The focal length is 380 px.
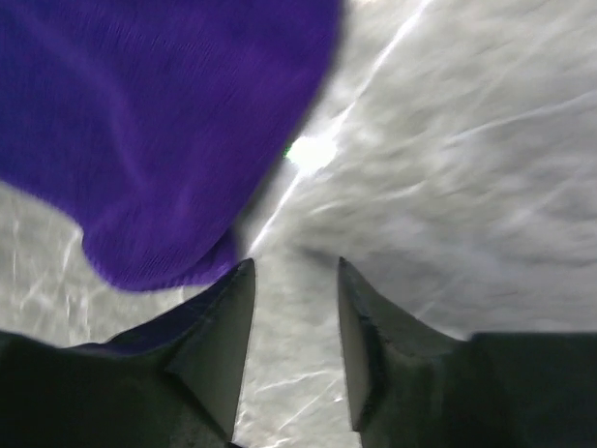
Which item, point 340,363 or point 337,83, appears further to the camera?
point 340,363

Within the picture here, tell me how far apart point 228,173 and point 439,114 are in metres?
0.085

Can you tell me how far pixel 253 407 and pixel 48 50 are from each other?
20.7cm

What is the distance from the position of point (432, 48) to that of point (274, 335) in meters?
0.145

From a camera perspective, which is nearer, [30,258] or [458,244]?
[458,244]

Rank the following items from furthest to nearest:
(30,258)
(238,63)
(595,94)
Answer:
(30,258)
(238,63)
(595,94)

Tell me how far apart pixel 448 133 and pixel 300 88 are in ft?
0.182

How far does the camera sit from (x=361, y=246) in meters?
0.158

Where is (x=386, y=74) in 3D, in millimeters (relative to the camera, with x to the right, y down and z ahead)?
(30, -52, 130)

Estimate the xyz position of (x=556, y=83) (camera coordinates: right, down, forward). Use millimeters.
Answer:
(80, -44, 115)

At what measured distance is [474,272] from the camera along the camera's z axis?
147 mm

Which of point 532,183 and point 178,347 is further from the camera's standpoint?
point 532,183

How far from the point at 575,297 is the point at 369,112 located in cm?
10.3

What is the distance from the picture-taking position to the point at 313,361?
0.191 meters

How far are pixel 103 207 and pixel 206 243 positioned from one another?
2.41 inches

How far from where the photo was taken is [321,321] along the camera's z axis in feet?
0.590

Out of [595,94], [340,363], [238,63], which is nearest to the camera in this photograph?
[595,94]

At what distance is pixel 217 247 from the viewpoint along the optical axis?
7.01 inches

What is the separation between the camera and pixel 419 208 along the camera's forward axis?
0.144m

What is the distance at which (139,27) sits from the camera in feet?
0.487

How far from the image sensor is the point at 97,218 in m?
0.194

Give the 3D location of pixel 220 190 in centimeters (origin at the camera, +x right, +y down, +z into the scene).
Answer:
(-3.3, -1.4, 16.3)

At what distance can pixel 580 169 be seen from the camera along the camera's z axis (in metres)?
0.122
